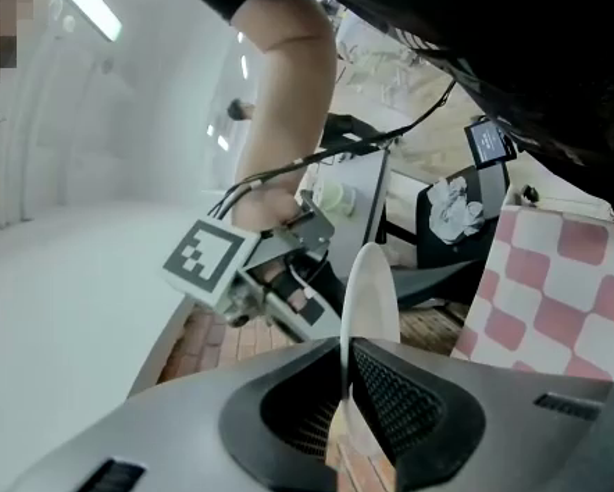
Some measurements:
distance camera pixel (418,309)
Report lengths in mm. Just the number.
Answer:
1147
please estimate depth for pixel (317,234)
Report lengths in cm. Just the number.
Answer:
21.9
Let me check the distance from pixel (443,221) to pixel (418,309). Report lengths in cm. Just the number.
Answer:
61.8
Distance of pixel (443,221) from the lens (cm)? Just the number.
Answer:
79.9
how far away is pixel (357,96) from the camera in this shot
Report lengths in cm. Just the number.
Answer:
208.5
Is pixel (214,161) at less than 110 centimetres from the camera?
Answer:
No
